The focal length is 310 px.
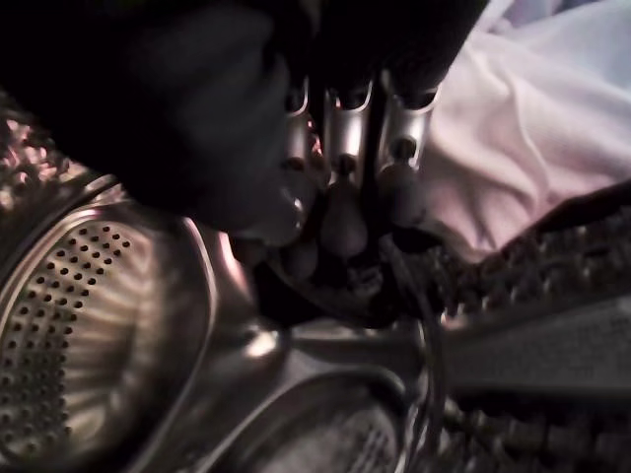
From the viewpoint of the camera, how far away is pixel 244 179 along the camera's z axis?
0.071 meters

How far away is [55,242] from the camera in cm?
32.8

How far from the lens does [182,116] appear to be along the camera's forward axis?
0.054 meters

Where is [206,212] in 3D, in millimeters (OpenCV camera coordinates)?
(-23, -10, 76)

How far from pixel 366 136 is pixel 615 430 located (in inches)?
8.38

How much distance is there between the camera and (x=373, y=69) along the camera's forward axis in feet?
0.232

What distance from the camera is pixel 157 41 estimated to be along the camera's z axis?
0.141ft

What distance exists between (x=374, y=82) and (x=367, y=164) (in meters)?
0.024

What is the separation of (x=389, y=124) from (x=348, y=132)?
1.1cm

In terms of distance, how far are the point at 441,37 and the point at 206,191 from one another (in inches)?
2.21

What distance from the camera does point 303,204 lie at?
9.5 cm

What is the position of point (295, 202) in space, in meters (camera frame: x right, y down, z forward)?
(-0.002, -0.015, 0.092)

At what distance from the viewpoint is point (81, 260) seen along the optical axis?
0.342 meters

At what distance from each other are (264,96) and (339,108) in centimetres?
3.0

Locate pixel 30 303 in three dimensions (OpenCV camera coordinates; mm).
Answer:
(-281, 53, 323)

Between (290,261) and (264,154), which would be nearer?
(264,154)

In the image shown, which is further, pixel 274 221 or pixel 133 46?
pixel 274 221

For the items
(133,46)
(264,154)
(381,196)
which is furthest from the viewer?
(381,196)

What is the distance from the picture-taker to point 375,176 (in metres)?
0.097

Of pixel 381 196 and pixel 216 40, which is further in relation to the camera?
pixel 381 196

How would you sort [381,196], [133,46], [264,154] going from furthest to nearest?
1. [381,196]
2. [264,154]
3. [133,46]

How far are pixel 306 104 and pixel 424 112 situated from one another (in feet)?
0.103

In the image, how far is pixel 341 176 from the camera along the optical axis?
0.099 m
